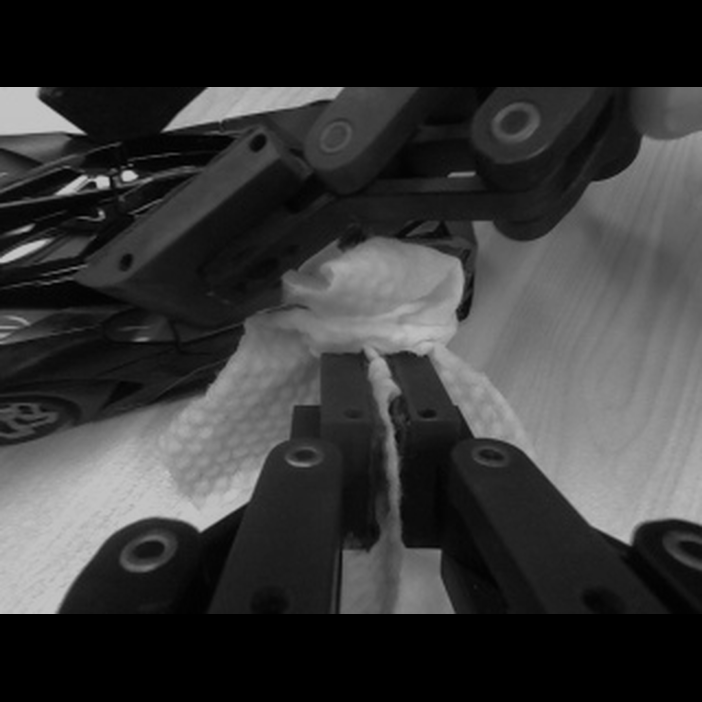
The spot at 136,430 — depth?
10.5 centimetres
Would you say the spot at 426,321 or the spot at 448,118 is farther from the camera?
The spot at 426,321
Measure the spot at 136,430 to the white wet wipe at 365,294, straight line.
6.2 centimetres
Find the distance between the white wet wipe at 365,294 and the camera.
8.3 centimetres
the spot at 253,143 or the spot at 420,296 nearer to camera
The spot at 253,143
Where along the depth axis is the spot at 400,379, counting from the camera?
7.7 centimetres
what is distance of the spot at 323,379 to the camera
7.7 centimetres
